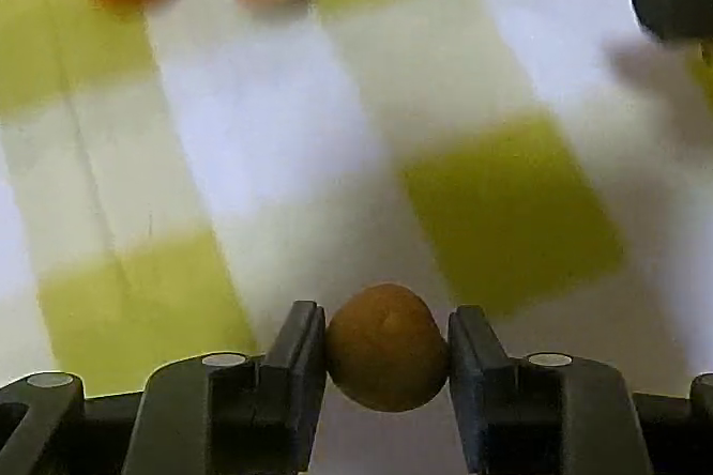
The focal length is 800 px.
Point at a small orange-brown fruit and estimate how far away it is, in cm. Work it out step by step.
Location: (388, 343)
Edge pixels: (356, 294), (413, 409)
Apparent size = √((413 − 356)² + (409 − 294)²) = 128 px
Physical size ≈ 2.3 cm
Distance from the camera = focal length × physical size / apparent size = 800 × 2.3 / 128 = 14.4 cm
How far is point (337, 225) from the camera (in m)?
0.231
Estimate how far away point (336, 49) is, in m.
0.258
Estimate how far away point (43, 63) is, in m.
0.245
